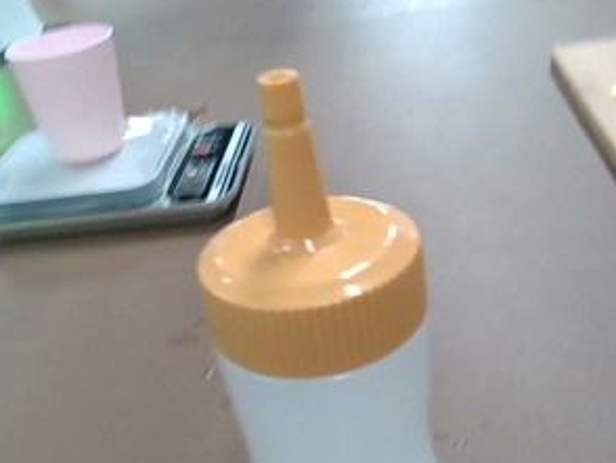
Q: What's the camera's distance to pixel (399,445)?
A: about 19.7 centimetres
Q: Could you figure out which of pixel (522,65) and pixel (286,438) is farther away?
A: pixel (522,65)
Q: how far pixel (478,137) from pixel (399,445)
A: about 46.8 centimetres
Q: which is nearer, pixel (170,21) or pixel (478,137)
A: pixel (478,137)
Q: If I'm looking through this camera, how far away is pixel (589,309)?
A: about 42.1 centimetres
